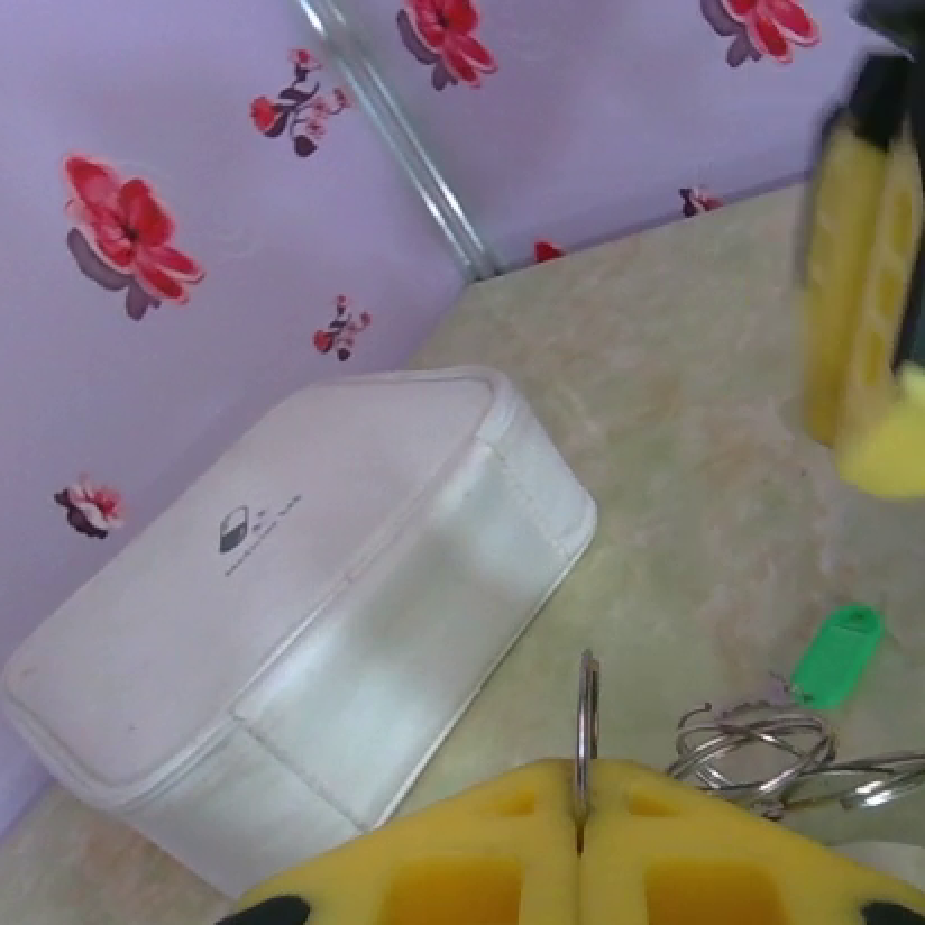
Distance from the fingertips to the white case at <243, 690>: 27.2 cm.
